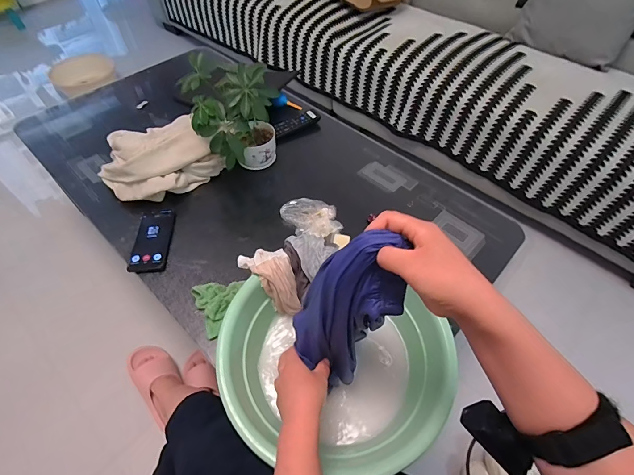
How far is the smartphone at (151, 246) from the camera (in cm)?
76.4
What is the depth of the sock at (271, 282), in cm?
60.2
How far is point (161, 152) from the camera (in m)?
0.796
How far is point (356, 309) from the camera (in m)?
0.391
